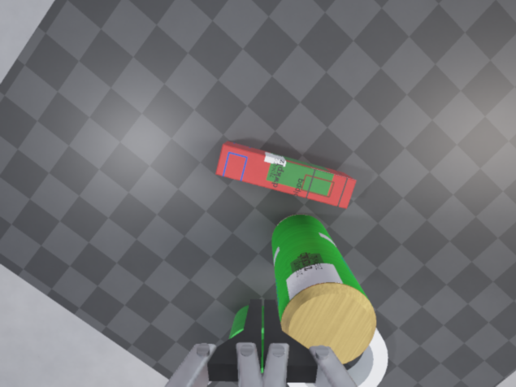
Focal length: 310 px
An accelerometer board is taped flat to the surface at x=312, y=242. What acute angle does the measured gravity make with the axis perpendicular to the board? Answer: 90°.
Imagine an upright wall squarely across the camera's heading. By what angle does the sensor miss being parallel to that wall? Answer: 77°.
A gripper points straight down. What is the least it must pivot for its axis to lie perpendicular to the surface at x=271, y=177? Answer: 0°.
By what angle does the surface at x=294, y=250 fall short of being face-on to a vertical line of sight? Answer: 90°.
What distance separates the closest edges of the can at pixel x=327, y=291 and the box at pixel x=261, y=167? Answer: 2 centimetres.
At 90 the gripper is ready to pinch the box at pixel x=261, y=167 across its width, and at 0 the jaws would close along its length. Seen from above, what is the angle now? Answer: 15°.
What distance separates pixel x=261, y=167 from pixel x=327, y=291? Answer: 11 centimetres.
